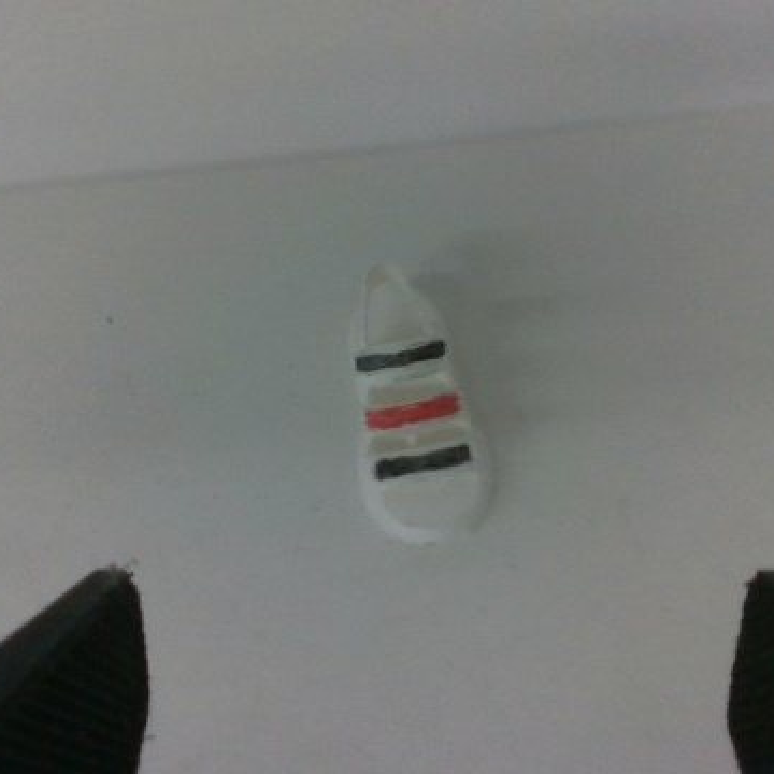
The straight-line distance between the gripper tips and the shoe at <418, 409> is 0.313 m.
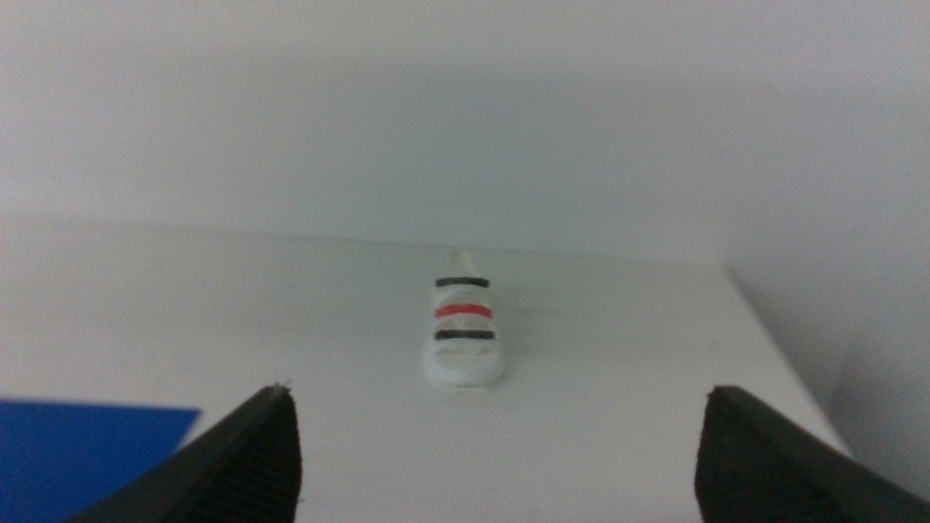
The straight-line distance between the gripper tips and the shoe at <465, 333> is 0.321 m.
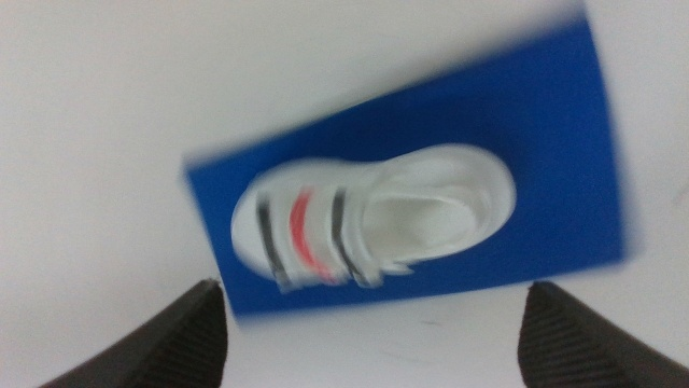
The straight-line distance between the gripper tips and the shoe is 0.094 m.
